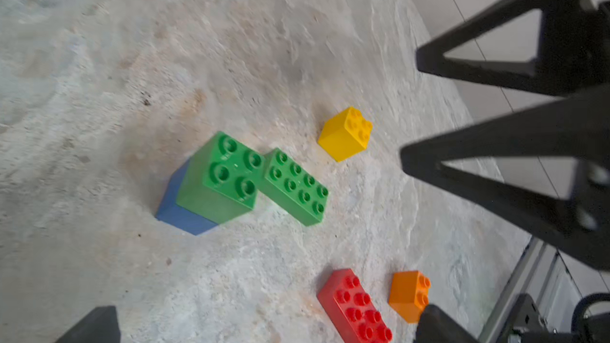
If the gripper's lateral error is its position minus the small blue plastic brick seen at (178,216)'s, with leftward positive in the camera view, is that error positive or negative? negative
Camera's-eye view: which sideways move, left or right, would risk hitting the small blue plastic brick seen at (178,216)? left
